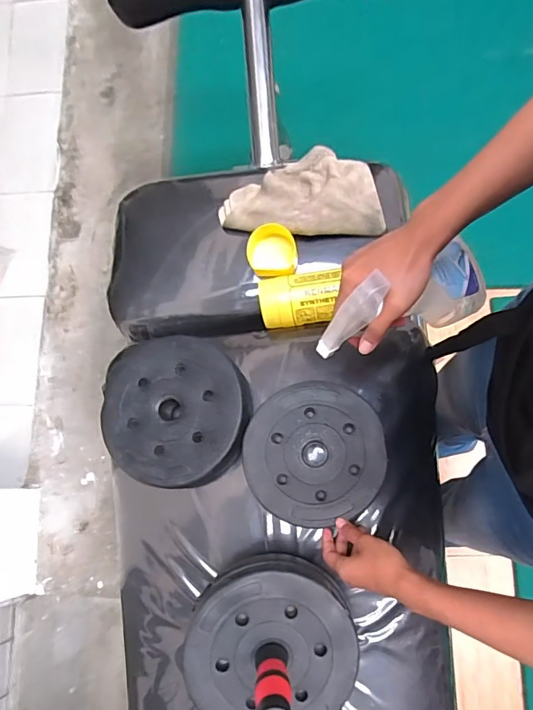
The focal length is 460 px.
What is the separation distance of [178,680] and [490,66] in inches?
69.21

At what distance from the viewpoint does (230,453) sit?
558 mm

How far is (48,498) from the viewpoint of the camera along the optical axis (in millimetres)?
1261

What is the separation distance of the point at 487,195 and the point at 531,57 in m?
1.402

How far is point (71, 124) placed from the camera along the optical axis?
1.605 metres

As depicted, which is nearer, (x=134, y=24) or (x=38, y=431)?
(x=134, y=24)

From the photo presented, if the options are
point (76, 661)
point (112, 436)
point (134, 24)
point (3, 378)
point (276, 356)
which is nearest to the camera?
point (112, 436)

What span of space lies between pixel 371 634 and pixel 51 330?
1.227 metres

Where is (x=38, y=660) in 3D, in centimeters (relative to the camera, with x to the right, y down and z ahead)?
(-61.0, 83.2, 114.2)

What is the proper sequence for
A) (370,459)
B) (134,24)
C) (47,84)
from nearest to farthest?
1. (370,459)
2. (134,24)
3. (47,84)

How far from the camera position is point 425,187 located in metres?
1.680

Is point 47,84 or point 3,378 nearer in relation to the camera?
point 3,378

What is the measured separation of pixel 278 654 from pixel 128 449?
12.13 inches

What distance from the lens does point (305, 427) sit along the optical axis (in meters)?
0.552

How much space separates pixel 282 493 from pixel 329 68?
4.390 ft

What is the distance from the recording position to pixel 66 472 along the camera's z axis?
127.3 cm

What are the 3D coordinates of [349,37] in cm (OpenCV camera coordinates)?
(24.3, -81.8, 147.0)

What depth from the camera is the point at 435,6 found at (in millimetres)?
1453

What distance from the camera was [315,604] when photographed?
44.1 centimetres

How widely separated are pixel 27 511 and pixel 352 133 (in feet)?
4.735

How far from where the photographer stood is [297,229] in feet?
2.211

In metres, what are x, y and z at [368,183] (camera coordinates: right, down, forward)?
(0.148, -0.219, 0.697)

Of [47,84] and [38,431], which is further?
[47,84]
